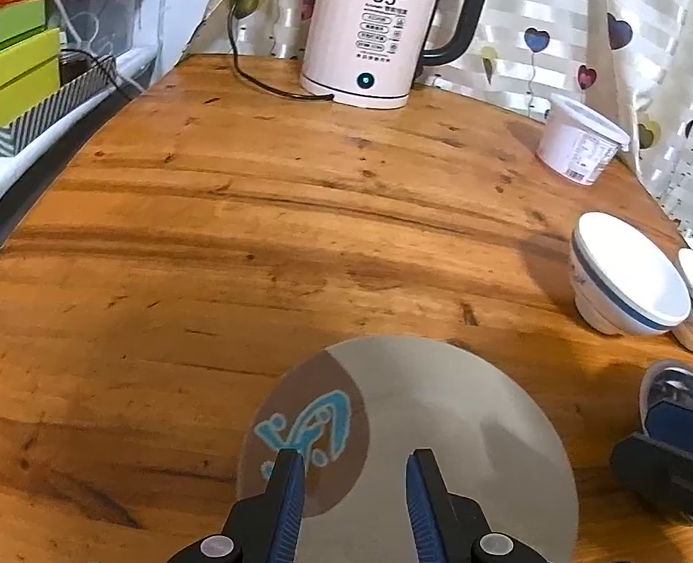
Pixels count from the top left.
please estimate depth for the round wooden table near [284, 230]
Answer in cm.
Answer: 30.3 cm.
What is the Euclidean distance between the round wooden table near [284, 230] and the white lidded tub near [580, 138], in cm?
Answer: 38.7 cm.
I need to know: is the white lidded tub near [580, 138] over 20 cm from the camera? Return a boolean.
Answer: True
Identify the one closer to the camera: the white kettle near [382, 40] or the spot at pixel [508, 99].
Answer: The white kettle near [382, 40].
